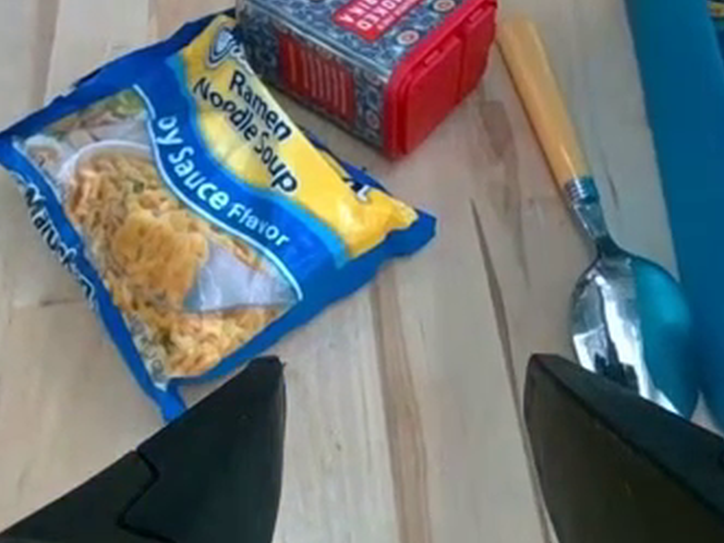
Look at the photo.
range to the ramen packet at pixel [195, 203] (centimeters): 24
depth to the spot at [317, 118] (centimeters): 30
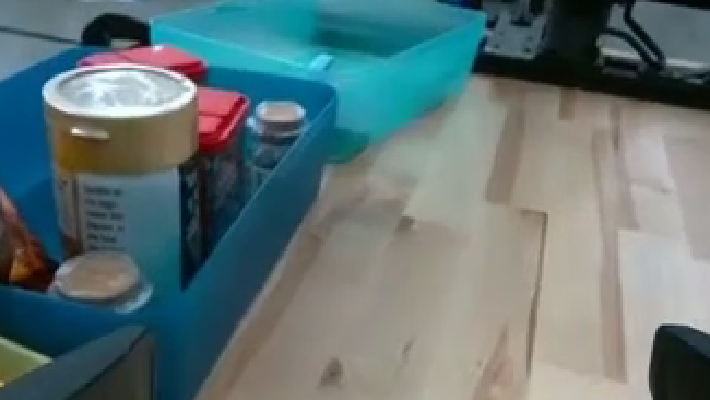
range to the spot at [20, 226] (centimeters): 29
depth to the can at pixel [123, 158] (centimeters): 27
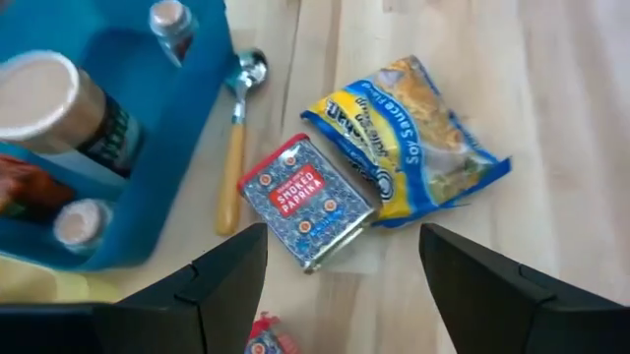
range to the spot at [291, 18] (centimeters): 34
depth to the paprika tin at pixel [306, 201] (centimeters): 22
